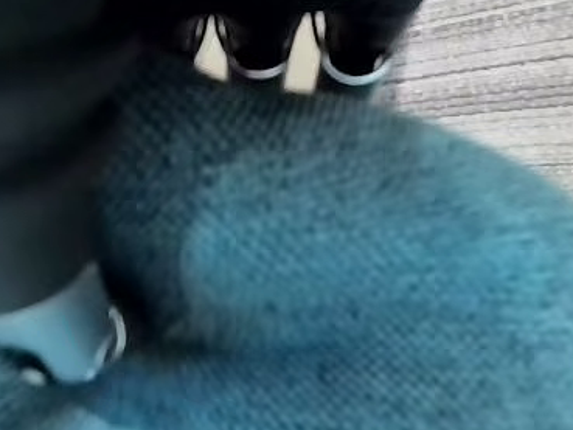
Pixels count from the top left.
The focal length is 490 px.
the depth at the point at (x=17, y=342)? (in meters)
approximately 0.07 m
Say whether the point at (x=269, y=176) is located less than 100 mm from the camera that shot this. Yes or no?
yes
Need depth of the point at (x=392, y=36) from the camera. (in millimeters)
approximately 110 mm
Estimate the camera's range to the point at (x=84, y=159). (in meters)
approximately 0.06 m
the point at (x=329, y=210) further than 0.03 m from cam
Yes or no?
yes
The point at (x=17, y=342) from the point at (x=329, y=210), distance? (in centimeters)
approximately 6 cm
